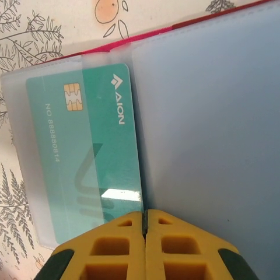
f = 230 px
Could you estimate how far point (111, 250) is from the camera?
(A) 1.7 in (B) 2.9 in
(B)
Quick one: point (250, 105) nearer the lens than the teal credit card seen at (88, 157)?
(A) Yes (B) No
(A)
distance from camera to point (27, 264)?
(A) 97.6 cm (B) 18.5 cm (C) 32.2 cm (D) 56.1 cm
(B)
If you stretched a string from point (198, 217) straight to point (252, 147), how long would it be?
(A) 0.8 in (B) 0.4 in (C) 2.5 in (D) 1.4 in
(D)
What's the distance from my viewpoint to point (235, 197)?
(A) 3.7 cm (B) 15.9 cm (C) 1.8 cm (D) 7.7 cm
(D)
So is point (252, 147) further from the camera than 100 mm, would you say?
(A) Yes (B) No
(B)
